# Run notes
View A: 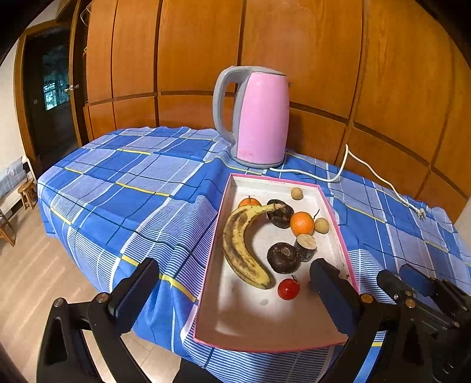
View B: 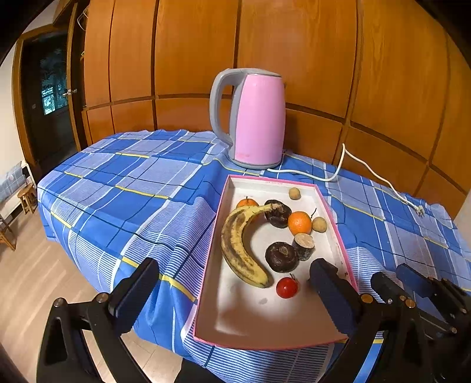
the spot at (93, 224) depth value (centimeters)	26.7
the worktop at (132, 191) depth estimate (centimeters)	36.1
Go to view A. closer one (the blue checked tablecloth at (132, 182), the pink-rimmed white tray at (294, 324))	pink-rimmed white tray
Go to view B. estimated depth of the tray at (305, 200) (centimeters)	35.8
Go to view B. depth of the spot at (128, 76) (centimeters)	60.6
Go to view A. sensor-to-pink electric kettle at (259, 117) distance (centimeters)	36.7
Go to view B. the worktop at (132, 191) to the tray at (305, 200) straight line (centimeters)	37.7
